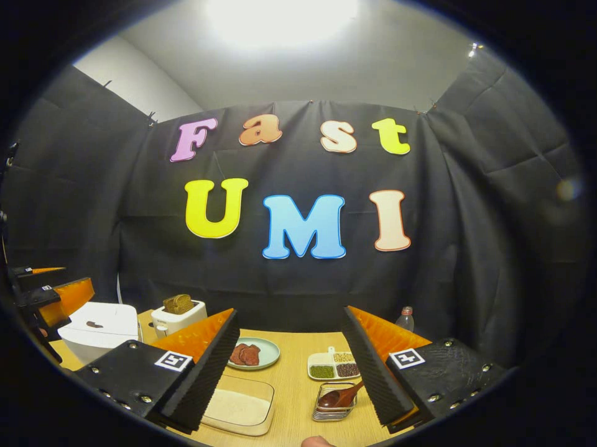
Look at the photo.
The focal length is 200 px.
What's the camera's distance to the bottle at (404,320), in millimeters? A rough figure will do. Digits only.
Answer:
432
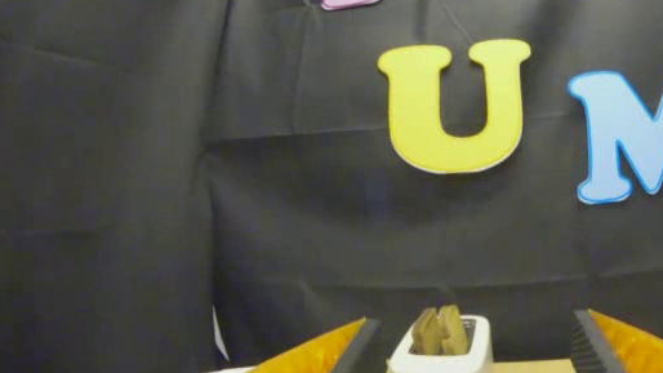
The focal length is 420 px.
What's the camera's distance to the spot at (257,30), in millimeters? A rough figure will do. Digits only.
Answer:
1193
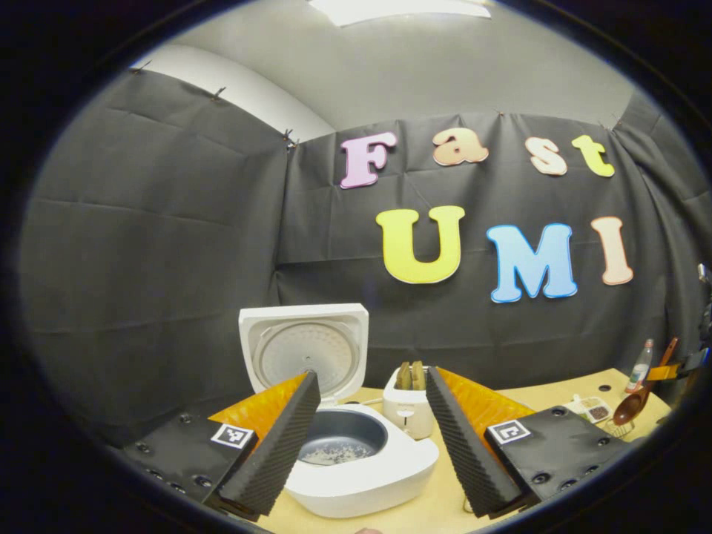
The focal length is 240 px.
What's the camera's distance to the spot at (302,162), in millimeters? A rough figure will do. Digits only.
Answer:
1262
